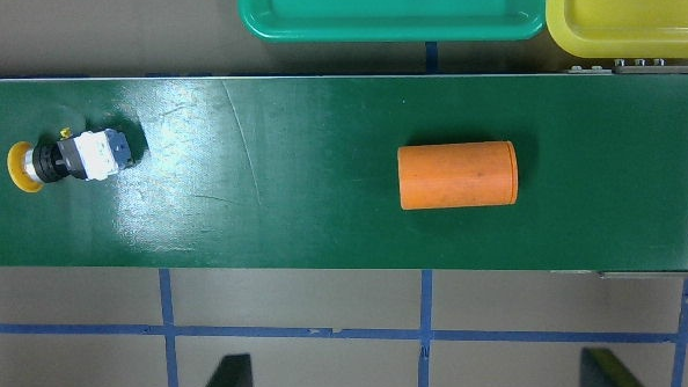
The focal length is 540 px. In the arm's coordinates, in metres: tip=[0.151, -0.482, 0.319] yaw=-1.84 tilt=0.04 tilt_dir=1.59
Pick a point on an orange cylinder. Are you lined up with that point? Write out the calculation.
Orange cylinder: at (475, 174)
Going straight down, the gripper lands at: (403, 210)
Offset right in the picture ≈ 0.050 m
Offset up in the picture ≈ 0.025 m
Picture right, in the arm's axes = (cos(yaw), sin(yaw)) = (cos(-1.84), sin(-1.84)) = (-0.266, -0.964)
Picture up, in the arm's axes = (-sin(yaw), cos(yaw)) = (0.964, -0.266)
Move = offset right · picture right + offset up · picture up = 0.050 · (-0.266, -0.964) + 0.025 · (0.964, -0.266) = (0.011, -0.055) m
Target = tip + move = (0.151, -0.482) + (0.011, -0.055) = (0.162, -0.537) m
Length of the move = √(0.011² + (-0.055)²) = 0.056 m
Lined up (within 0.02 m)? 0.056 ≥ 0.02, so no
